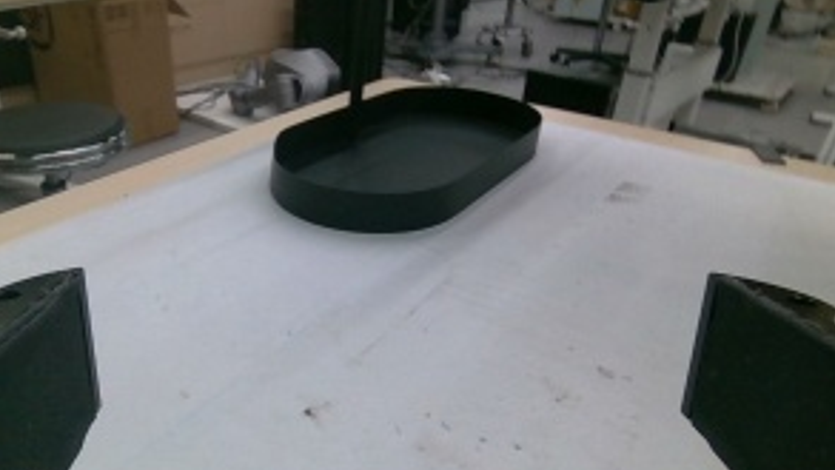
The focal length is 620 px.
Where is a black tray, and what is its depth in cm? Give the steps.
Pixel: (383, 166)
Endpoints: (275, 160), (528, 160)
Size in the image = 528 - 275 = 253 px
Actual size ≈ 21.6 cm
Depth = focal length * actual size / size in the image = 620 * 21.6 / 253 = 52.9 cm
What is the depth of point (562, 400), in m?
0.285
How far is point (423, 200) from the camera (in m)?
0.415
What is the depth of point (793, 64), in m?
3.684
